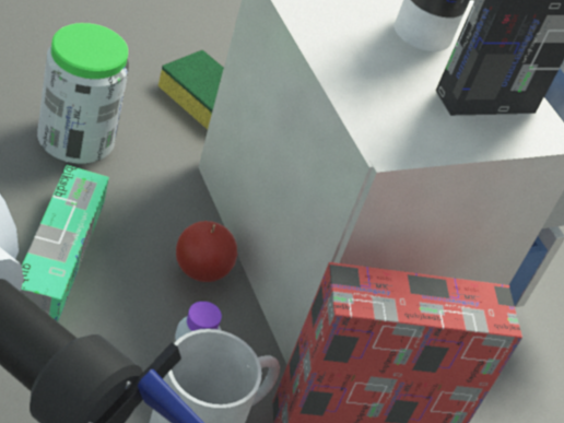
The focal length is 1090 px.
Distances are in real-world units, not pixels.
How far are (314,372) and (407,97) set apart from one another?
25.9 cm

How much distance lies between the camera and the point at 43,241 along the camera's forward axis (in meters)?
1.075

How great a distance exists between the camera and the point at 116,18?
142.7cm

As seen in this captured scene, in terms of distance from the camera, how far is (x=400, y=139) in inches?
36.87

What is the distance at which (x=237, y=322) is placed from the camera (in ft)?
3.657

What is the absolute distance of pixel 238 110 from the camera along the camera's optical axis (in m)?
1.138

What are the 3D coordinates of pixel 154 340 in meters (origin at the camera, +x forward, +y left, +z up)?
(1.074, 0.125, -0.127)

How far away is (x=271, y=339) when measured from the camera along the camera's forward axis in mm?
1110

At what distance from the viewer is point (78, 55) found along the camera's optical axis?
1.135m

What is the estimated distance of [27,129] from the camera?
1239 millimetres

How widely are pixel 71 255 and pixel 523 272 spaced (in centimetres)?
47.1

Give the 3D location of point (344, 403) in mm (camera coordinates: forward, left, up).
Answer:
(965, -55, -170)

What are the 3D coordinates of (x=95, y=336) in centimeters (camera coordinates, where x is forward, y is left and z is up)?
(69.7, 11.9, -7.9)

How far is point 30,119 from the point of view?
1251mm
